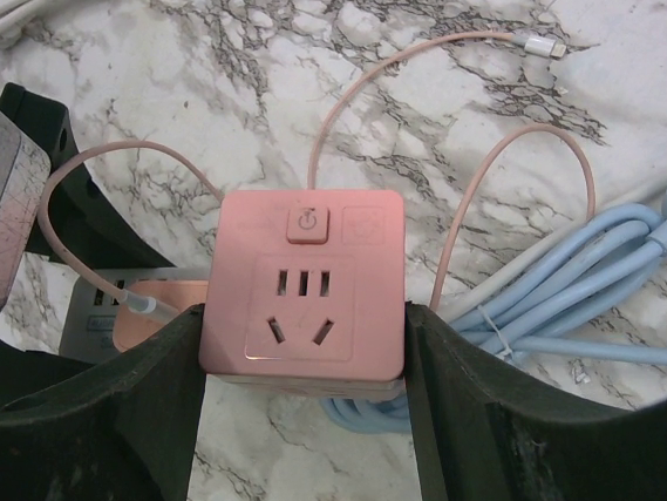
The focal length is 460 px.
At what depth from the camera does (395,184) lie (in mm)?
267

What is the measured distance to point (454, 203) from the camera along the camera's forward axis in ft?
0.831

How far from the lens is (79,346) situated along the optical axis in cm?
20.8

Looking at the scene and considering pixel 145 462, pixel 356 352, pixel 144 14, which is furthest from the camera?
pixel 144 14

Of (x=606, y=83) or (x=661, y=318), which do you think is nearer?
(x=661, y=318)

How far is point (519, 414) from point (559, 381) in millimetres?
180

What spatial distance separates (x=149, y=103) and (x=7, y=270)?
0.294 meters

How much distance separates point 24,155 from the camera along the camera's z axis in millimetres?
89

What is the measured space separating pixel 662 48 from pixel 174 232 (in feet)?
0.991

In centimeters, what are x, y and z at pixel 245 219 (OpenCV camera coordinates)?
(-2.7, -0.9, 14.0)

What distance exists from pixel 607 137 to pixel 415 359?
184 mm

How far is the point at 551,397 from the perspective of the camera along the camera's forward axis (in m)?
0.074

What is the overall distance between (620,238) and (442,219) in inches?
3.49

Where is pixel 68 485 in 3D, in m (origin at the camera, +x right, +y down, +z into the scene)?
(-0.038, 0.034, 0.064)

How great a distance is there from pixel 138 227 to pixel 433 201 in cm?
20.2

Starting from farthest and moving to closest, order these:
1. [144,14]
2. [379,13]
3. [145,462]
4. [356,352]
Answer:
[144,14] → [379,13] → [356,352] → [145,462]

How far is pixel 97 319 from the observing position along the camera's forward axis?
0.694 feet

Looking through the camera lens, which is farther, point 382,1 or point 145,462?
point 382,1

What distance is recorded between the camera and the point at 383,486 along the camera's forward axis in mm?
231

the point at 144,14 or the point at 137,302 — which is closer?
the point at 137,302

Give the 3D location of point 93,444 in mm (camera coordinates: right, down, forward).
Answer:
(-38, 30, 71)

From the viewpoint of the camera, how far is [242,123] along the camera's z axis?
1.024ft

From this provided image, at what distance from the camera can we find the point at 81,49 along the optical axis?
385mm
